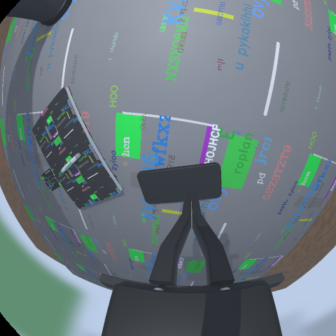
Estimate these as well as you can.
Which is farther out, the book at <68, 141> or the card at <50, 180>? The card.
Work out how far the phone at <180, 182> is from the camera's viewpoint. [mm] 247 mm.
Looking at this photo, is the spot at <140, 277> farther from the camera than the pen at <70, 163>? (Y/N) Y.
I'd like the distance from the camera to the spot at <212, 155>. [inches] 8.9 in.
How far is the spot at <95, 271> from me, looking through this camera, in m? 0.560 m.
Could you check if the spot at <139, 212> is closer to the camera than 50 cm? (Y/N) Y.
